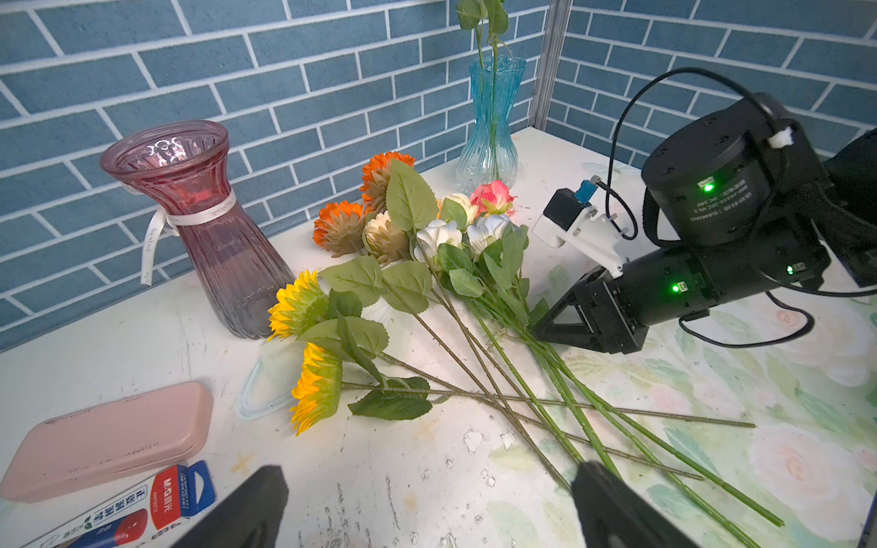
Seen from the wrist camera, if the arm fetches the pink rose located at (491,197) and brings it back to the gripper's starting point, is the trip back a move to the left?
Yes
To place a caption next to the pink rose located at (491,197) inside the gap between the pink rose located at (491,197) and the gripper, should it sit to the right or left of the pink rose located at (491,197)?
Left
